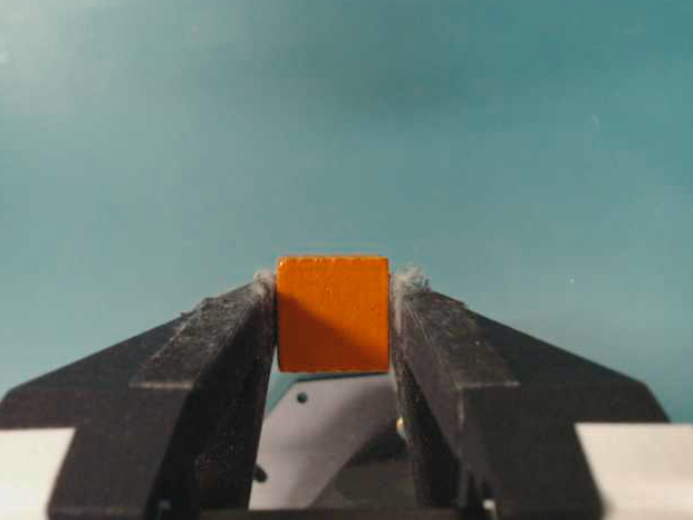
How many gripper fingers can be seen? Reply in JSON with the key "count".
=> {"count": 2}
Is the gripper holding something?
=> Yes, the gripper is holding something between its fingers.
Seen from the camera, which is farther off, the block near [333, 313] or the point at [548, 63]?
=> the point at [548, 63]
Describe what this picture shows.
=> A dark two-fingered gripper holds a small orange block above a blue-green surface, with a grey object partly visible beneath it.
